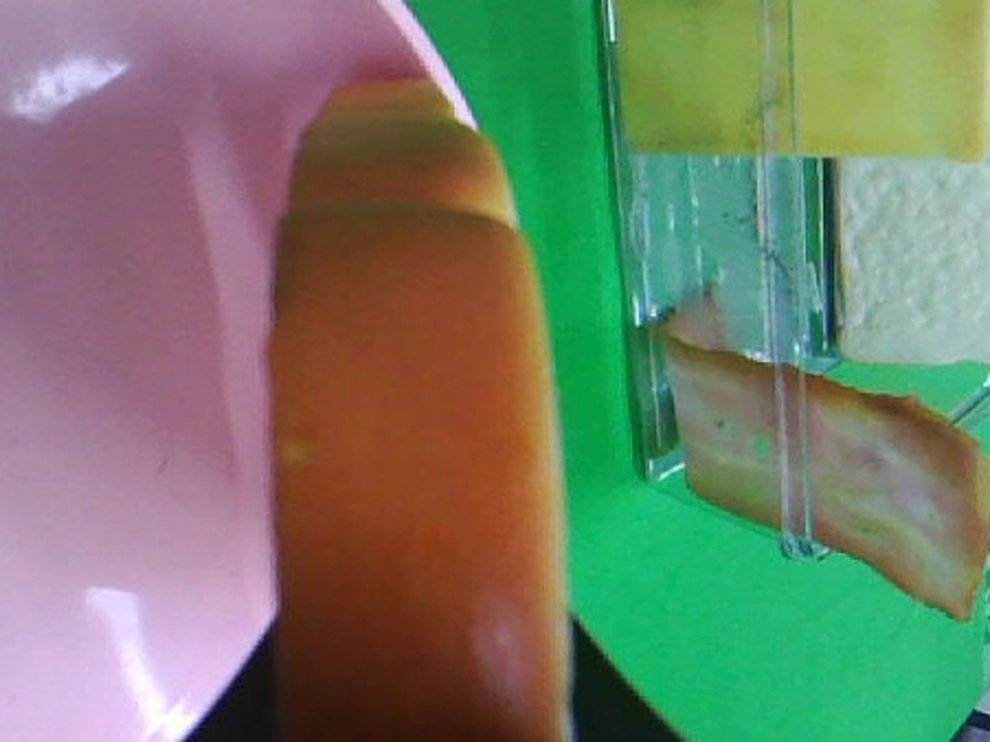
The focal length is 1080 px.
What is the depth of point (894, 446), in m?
0.23
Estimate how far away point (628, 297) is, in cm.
27.8
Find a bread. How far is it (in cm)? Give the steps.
Position in the image: (415, 437)
Edge pixels: (278, 574), (564, 567)
Size in the image = √((564 − 278)² + (574 − 567)²) = 286 px
Actual size ≈ 1.8 cm
Distance = focal length × actual size ÷ size in the image = 1080 × 1.8 ÷ 286 = 6.8 cm
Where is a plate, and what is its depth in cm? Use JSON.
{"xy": [12, 119], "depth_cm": 16.0}
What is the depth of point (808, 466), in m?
0.25
